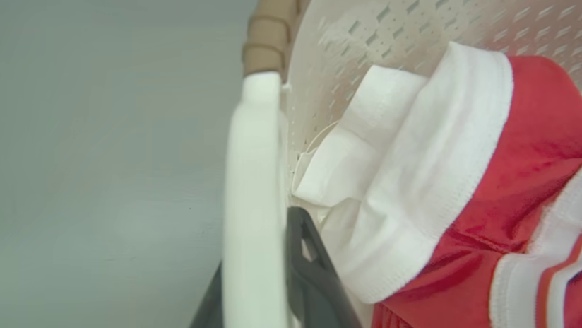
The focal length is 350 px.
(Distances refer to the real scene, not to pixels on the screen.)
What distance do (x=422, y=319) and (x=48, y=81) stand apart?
43.5 centimetres

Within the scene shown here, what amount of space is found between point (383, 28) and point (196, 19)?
0.295 m

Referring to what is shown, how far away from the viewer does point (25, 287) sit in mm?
317

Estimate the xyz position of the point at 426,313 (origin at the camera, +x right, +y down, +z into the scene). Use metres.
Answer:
(0.056, 0.062, 0.139)

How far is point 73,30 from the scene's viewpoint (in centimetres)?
39.7

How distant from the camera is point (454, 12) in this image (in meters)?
0.192

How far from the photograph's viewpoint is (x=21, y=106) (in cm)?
36.9

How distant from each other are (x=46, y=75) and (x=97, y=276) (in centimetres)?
23.2

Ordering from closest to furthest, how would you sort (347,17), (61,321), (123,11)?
1. (347,17)
2. (61,321)
3. (123,11)

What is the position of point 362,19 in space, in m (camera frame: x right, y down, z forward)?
(0.034, -0.068, 0.173)

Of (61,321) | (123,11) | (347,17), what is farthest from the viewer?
(123,11)

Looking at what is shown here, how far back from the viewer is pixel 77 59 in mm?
391

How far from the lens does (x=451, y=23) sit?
19.6cm

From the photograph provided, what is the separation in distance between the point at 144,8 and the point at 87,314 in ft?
1.126

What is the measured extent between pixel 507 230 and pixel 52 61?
45.6 centimetres

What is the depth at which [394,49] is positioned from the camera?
0.193 m

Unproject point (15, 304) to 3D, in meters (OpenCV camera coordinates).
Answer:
(-0.276, 0.139, 0.311)

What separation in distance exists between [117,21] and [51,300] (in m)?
0.315

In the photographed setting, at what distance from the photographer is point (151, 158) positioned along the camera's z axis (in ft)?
1.213

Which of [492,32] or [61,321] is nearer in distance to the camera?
[492,32]

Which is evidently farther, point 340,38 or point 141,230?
point 141,230

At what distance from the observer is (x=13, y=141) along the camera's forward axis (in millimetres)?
359

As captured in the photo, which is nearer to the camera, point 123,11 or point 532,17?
point 532,17
